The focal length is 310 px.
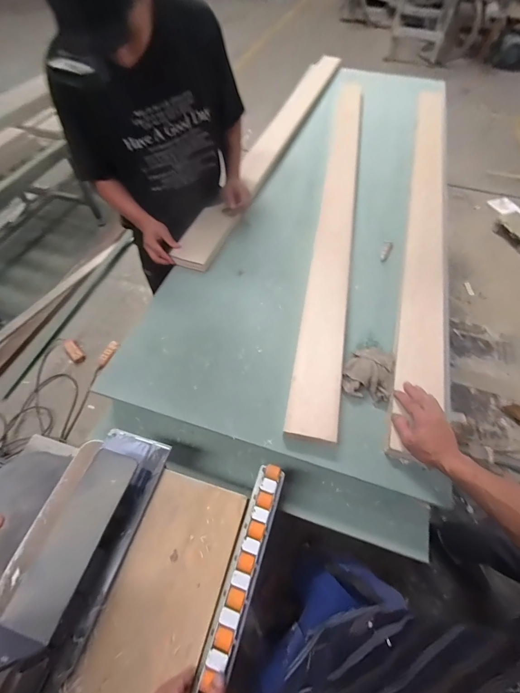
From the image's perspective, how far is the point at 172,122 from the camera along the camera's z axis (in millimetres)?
848

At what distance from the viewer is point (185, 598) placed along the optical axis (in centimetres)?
50.0

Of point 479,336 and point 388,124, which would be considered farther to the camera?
point 479,336

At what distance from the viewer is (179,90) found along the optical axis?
80.8cm

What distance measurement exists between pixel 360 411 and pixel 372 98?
5.793 feet

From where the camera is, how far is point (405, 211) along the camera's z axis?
3.319 feet

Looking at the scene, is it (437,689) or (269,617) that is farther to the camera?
(269,617)

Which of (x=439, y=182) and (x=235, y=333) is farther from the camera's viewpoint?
(x=439, y=182)

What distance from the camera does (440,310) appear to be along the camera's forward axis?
2.721 ft

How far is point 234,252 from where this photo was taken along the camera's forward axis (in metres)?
0.964

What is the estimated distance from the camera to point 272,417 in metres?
0.710

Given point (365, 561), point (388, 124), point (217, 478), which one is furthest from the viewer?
point (388, 124)

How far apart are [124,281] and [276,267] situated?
152.0cm

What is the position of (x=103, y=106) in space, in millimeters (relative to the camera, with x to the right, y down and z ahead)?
(-388, -595, 774)

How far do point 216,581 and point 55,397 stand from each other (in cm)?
151.0

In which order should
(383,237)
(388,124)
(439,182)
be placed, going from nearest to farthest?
(383,237)
(439,182)
(388,124)

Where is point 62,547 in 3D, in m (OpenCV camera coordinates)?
(-0.309, 0.314, 0.489)

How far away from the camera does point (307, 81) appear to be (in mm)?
1770

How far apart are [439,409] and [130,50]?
38.25 inches

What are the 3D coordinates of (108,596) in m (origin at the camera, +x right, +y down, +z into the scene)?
(-0.243, 0.401, 0.503)

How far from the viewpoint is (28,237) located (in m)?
2.185

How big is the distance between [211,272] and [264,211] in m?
0.352

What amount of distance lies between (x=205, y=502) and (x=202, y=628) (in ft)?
0.570
